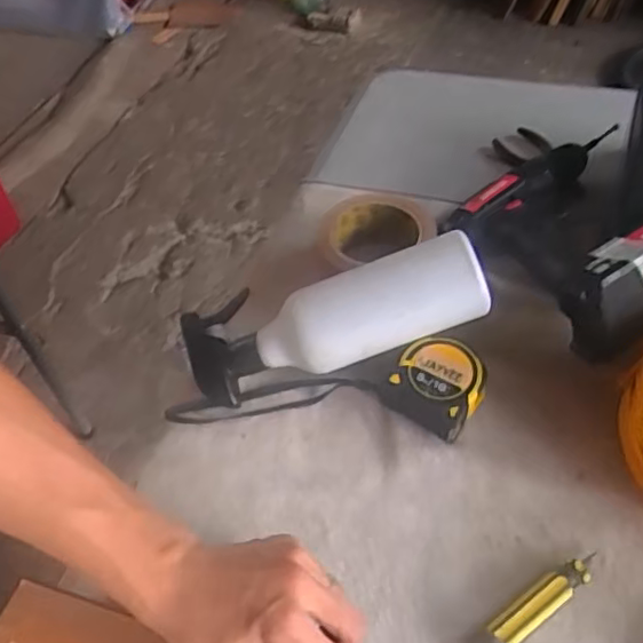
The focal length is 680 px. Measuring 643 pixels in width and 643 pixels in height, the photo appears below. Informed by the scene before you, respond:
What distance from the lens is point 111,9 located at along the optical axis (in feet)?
8.49

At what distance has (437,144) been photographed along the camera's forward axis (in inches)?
30.12

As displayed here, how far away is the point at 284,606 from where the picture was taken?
1.148 ft

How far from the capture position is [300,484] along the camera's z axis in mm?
500

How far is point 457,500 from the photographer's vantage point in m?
0.48

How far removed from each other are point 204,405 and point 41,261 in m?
1.72

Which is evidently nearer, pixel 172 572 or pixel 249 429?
pixel 172 572

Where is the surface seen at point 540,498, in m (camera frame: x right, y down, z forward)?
(0.151, 0.122, 0.472)

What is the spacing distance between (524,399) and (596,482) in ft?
0.27

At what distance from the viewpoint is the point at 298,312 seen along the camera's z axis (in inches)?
20.42

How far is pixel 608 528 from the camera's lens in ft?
1.48

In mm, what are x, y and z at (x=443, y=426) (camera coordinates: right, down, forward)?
(89, 76, 499)

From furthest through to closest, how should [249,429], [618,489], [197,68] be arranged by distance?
[197,68] → [249,429] → [618,489]

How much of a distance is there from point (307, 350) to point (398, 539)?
0.15 m

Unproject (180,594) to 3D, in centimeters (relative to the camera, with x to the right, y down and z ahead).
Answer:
(-7.6, 14.6, 36.6)

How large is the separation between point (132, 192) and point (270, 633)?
187.7cm

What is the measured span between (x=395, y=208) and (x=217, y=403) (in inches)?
9.21

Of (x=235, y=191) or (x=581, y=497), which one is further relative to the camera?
(x=235, y=191)

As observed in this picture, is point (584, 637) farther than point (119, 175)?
No

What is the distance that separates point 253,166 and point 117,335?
2.292ft

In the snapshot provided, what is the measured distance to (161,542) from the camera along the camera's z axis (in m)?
0.37

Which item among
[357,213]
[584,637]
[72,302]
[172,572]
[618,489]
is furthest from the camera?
[72,302]

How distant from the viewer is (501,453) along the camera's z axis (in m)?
0.50
